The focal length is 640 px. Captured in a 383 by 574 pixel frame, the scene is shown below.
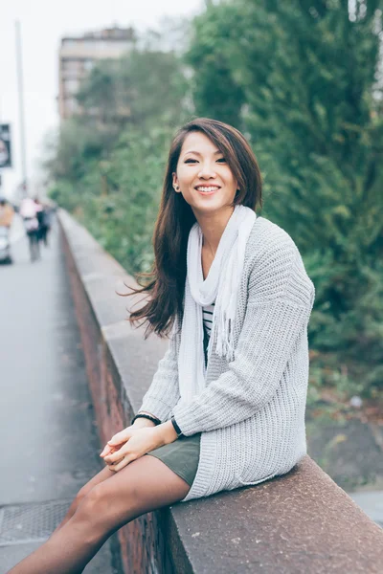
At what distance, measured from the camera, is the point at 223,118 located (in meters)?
24.3

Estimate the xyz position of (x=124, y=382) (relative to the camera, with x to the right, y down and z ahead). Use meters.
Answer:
(-0.32, 0.45, 3.04)

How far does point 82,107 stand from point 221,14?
19875mm

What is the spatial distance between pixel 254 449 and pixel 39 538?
1.81 meters

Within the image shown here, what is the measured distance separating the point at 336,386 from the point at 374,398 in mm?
437

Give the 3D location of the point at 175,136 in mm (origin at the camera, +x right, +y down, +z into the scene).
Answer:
(-59, -562, 2387)

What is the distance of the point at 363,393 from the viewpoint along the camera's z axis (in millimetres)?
7270

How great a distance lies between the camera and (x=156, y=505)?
6.19ft

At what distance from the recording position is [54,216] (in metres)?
35.0

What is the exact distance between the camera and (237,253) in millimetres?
2078

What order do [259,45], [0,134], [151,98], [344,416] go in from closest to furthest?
[344,416], [259,45], [0,134], [151,98]

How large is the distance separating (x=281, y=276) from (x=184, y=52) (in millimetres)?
27062

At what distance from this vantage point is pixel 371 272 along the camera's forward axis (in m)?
7.31

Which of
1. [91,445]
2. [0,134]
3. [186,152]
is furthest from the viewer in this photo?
[0,134]

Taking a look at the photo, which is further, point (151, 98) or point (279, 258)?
point (151, 98)

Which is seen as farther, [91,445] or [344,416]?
[344,416]

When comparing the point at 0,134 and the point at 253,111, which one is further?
the point at 0,134

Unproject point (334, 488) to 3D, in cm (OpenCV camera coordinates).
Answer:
(43, 61, 193)

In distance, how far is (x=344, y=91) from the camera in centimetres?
770

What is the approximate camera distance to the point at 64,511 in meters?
3.63

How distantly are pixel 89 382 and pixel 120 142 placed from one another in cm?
755

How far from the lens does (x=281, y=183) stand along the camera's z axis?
7801mm

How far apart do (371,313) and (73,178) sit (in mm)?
36101
